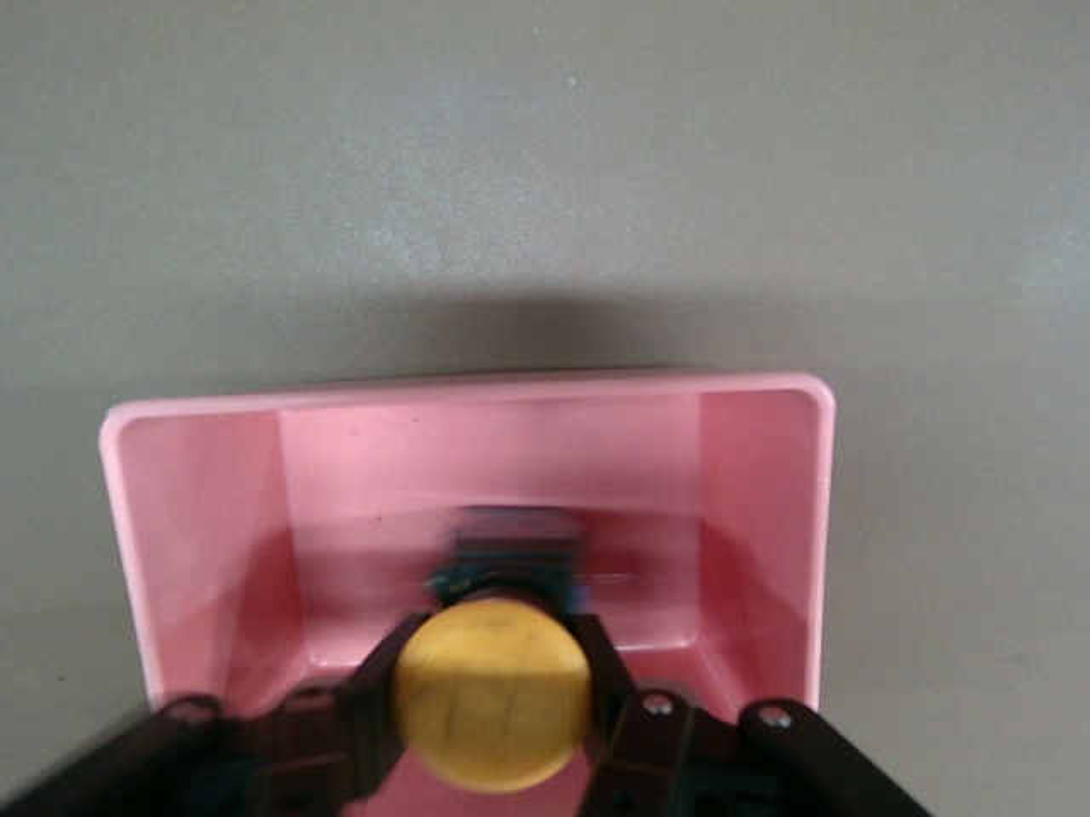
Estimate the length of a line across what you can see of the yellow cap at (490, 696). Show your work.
Real span ≈ 3.9 cm
Edges: (392, 696), (591, 696)
Span in pixels = 591 - 392 = 199 px
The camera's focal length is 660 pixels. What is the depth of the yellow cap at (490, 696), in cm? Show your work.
Distance = focal length * real span / span in pixels = 660 * 3.9 / 199 = 12.9 cm
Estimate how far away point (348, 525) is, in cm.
20.1
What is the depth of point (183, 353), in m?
0.19
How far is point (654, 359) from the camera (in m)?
0.20
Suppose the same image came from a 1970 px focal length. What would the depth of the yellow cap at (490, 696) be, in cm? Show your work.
Distance = focal length * real span / span in pixels = 1970 * 3.9 / 199 = 38.6 cm
